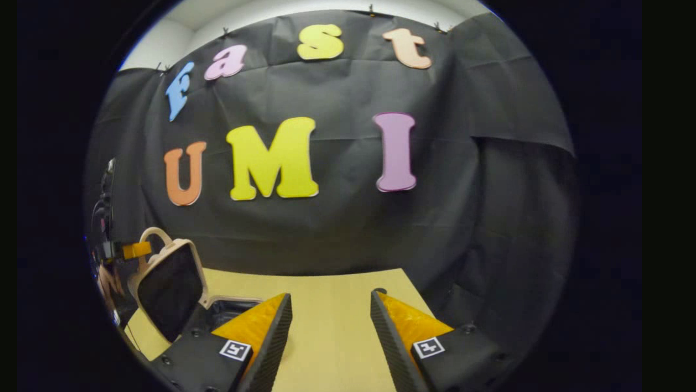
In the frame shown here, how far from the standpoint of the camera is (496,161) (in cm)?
75.8

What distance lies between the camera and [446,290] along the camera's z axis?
88.6cm

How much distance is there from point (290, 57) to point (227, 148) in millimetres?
534

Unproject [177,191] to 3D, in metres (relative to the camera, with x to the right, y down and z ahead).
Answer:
(-0.812, -0.035, 0.733)

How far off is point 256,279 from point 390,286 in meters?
0.55

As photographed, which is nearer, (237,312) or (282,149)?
(237,312)

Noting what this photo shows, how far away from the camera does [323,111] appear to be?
707 millimetres

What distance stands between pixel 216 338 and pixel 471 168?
99.7cm

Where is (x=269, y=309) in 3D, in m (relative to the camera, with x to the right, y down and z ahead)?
(-0.052, 0.088, 0.113)

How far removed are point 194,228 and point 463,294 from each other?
143.8 centimetres

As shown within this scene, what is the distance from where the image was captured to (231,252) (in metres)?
0.76

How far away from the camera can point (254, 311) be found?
0.353 ft

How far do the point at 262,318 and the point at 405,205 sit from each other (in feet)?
2.38

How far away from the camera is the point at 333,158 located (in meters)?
0.72

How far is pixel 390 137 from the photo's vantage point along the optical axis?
708 millimetres

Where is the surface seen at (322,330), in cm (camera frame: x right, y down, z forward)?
(-6.4, 43.7, 46.7)

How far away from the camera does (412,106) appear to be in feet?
2.37

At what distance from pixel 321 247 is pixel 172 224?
78.2cm

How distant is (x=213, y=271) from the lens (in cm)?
75.7
